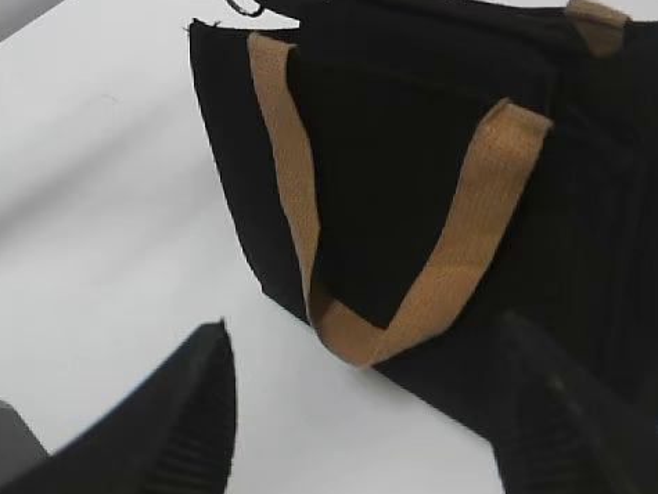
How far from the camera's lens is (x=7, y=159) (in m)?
0.633

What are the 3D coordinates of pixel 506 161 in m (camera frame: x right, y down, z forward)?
(0.065, -0.032, 0.246)

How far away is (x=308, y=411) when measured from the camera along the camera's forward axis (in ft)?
1.283

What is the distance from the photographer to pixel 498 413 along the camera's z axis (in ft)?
0.373

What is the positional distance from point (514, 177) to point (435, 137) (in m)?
0.037

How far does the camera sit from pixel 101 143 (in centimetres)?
60.7

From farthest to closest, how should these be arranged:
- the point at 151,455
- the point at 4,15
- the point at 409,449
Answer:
1. the point at 4,15
2. the point at 409,449
3. the point at 151,455

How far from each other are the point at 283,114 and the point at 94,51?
470 millimetres

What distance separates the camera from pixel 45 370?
46.9 centimetres

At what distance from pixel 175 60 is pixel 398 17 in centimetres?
42.6

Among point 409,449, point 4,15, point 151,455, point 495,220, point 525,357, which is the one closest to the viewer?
point 151,455

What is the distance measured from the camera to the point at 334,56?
28.6cm

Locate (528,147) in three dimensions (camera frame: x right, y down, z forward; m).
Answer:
(0.072, -0.036, 0.241)

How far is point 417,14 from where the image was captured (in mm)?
272

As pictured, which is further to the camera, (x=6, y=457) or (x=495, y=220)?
(x=6, y=457)

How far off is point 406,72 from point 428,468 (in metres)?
0.202

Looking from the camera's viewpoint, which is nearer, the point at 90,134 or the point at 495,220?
the point at 495,220

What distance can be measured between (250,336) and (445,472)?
0.500 ft

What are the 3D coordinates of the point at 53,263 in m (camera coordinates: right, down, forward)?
(-0.207, 0.012, 0.531)

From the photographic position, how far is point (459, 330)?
12.18 inches

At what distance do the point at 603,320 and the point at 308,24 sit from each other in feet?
0.604

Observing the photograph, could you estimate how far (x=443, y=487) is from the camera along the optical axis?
342 mm

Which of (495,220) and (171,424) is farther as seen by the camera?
(495,220)
